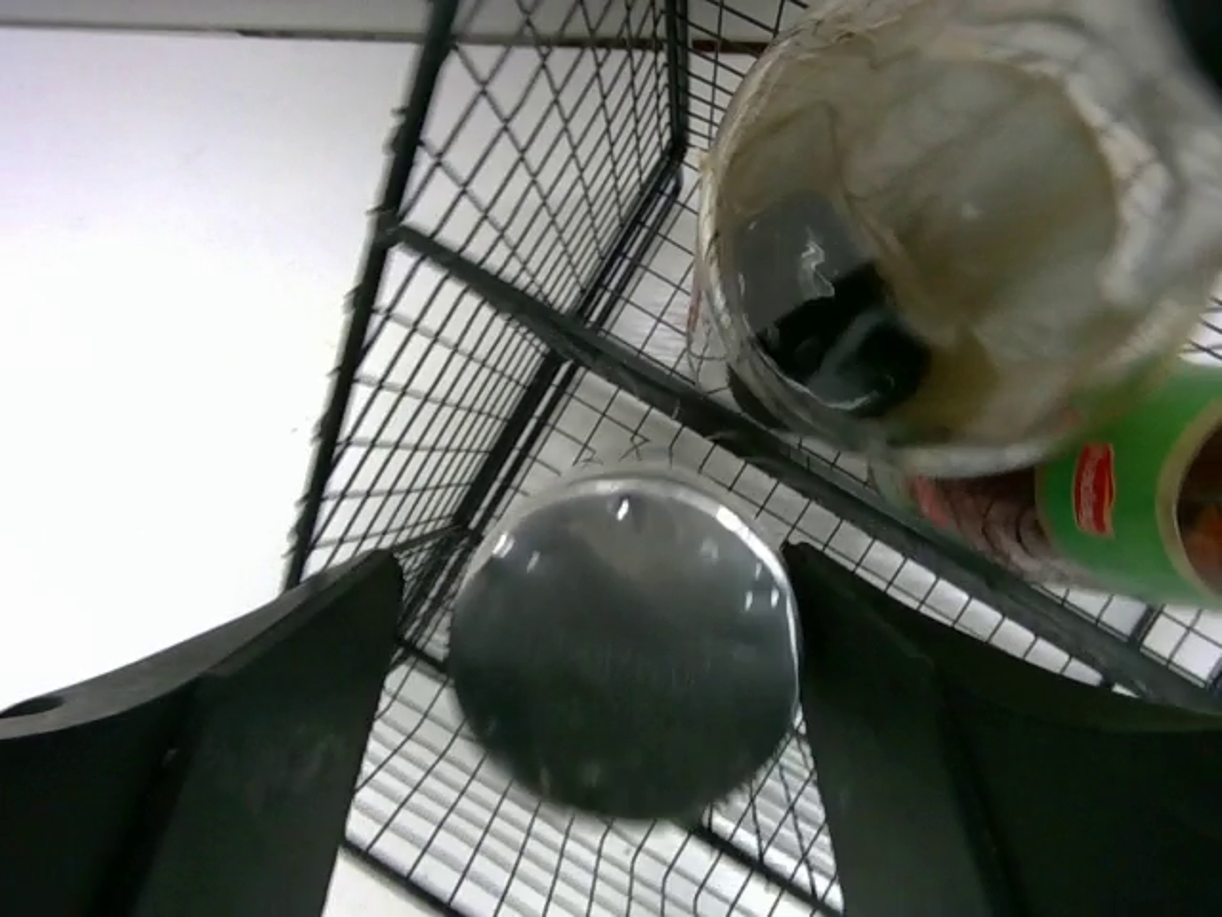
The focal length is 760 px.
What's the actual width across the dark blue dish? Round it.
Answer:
I can't tell, because I don't see any dark blue dish.
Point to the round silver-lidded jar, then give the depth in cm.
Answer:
[625, 669], 11 cm
